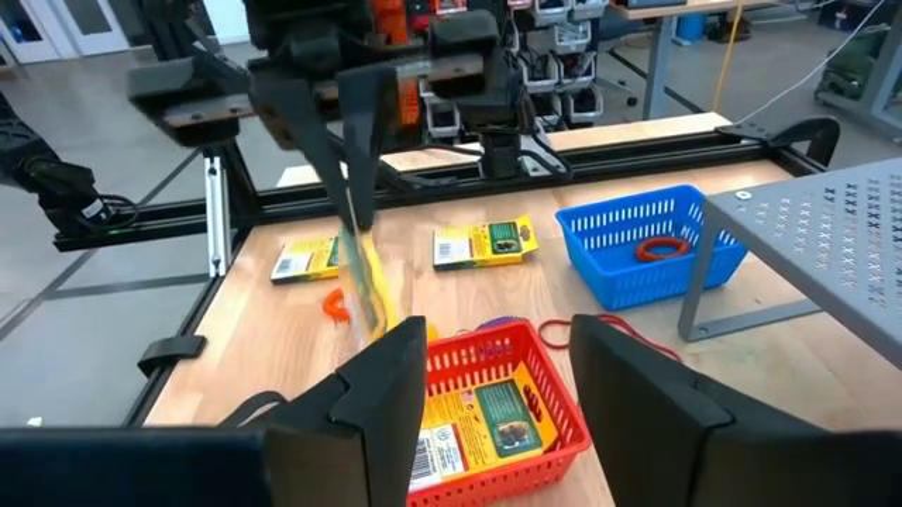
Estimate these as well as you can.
Aligning the claw with the green label @ <513, 435> in the end effector's frame takes 0.032 m to the right and 0.178 m down.
The forward offset of the green label @ <513, 435> from the gripper's fingertips along the gripper's axis is 0.162 m.
